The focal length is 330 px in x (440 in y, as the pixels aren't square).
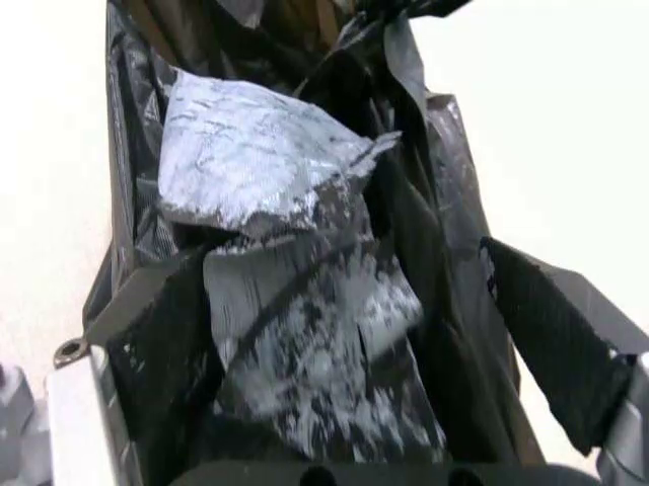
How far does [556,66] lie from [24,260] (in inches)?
19.66

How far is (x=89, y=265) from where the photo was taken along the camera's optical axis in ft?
0.687

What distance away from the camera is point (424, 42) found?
11.76 inches

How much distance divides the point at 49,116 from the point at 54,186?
31mm

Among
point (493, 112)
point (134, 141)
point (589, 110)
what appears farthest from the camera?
point (589, 110)

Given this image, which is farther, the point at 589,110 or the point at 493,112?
the point at 589,110

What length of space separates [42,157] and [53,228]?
3.2 centimetres

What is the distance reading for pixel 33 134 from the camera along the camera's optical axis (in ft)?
0.633

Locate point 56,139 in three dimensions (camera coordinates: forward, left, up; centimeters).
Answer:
(19.7, 16.1, 4.8)

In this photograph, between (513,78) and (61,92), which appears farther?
(513,78)

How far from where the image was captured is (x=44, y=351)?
20.3 centimetres

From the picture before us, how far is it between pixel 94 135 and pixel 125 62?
87 millimetres

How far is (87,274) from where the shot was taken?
8.24 inches

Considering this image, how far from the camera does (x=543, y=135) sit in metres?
0.365

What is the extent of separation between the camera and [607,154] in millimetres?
412

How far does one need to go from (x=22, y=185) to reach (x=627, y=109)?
62.5 cm

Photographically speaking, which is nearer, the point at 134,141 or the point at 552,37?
the point at 134,141

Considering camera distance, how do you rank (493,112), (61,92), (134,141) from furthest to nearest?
(493,112)
(61,92)
(134,141)

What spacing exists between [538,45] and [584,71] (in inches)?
3.25

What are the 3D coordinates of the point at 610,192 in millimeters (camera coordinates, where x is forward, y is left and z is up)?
(419, -375, 50)

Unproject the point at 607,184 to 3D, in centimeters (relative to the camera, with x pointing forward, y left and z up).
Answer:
(41.6, -36.8, 5.8)

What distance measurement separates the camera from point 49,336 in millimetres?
204

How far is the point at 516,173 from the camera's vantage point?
35.3 centimetres
